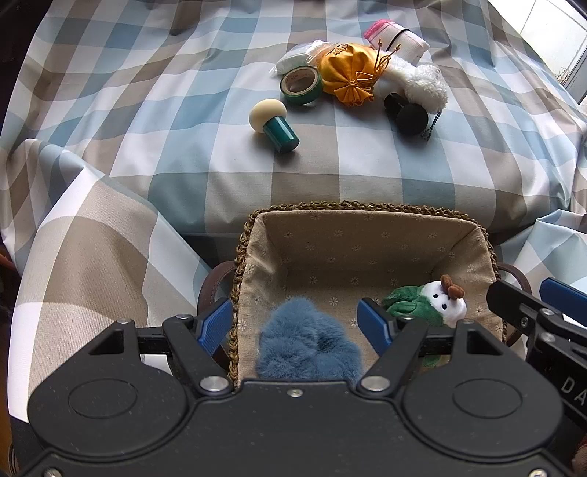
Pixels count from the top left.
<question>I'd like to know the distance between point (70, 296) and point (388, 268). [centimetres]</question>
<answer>28.4</answer>
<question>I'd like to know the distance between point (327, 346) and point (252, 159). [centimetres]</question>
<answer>19.1</answer>
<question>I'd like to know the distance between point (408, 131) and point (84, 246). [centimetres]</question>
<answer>30.9</answer>
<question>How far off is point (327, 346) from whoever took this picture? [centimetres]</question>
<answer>23.3</answer>
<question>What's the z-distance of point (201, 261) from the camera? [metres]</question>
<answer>0.266</answer>
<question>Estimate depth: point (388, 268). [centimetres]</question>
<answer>28.7</answer>
